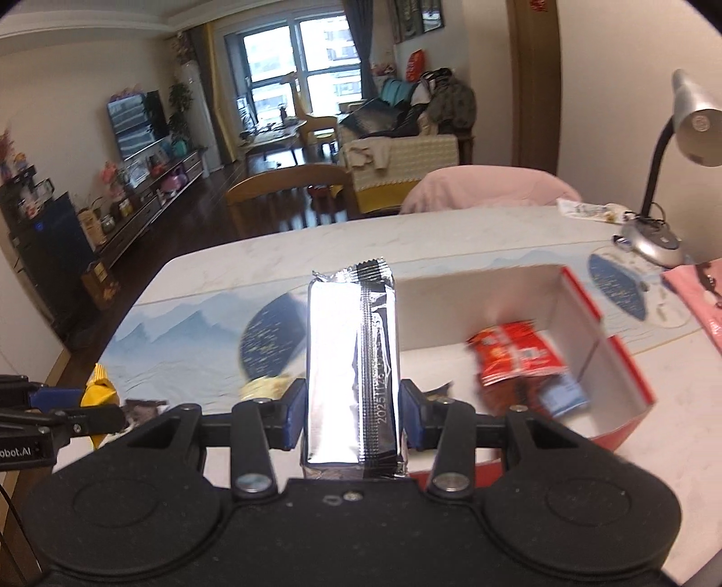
In this picture, how far from the camera is the red box at (627, 361)?
A) 23.1 cm B) 35.5 cm C) 54.6 cm D) 15.0 cm
-> A
Tell me the distance between the camera and the point at (112, 215).
A) 243.3 cm B) 147.4 cm C) 401.6 cm D) 663.0 cm
-> A
Distance from camera: which is greater, the point at (630, 191) or the point at (517, 88)?
A) the point at (630, 191) B) the point at (517, 88)
-> B
Depth estimate for the point at (162, 285), please.
A) 33.6 cm B) 64.5 cm
-> B
From the point at (112, 215), how far is the red box at (627, 361)?
A) 570.5 cm B) 344.7 cm C) 944.2 cm D) 208.3 cm
-> B
